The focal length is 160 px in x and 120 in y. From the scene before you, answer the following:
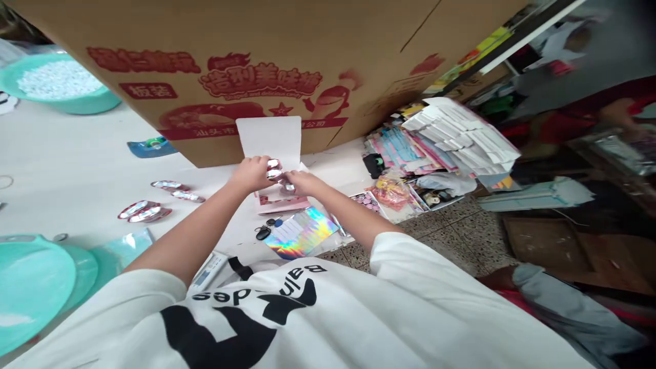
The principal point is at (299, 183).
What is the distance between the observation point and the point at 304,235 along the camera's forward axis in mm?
623

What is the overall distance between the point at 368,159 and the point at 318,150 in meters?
0.251

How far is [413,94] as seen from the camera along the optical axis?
640mm

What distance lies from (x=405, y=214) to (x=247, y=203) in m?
0.715

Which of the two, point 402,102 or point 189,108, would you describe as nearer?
point 189,108

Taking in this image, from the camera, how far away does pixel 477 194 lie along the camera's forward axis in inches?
78.94

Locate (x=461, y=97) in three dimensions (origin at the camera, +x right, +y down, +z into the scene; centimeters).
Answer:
(180.0, -127.7, 180.0)

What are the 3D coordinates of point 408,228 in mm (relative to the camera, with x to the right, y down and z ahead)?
(1010, 568, 1516)

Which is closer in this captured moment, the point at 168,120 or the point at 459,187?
the point at 168,120

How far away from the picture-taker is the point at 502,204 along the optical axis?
5.790ft

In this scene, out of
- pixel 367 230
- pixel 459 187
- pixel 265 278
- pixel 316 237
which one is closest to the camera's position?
pixel 265 278

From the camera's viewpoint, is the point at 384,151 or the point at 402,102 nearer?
the point at 402,102

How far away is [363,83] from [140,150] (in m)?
0.784

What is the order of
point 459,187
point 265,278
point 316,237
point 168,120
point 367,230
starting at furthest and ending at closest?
1. point 459,187
2. point 316,237
3. point 168,120
4. point 367,230
5. point 265,278

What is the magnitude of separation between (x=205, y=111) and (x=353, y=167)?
660mm

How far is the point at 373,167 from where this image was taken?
30.66 inches

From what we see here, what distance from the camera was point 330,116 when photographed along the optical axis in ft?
1.669

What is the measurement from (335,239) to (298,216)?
0.186 metres

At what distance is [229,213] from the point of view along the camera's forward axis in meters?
0.314

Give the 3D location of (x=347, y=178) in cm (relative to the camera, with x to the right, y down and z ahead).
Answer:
(22.8, -3.0, 78.7)

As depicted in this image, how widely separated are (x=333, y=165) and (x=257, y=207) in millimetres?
441

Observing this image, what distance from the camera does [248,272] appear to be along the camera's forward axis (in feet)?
1.026

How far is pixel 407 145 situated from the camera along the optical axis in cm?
67.7
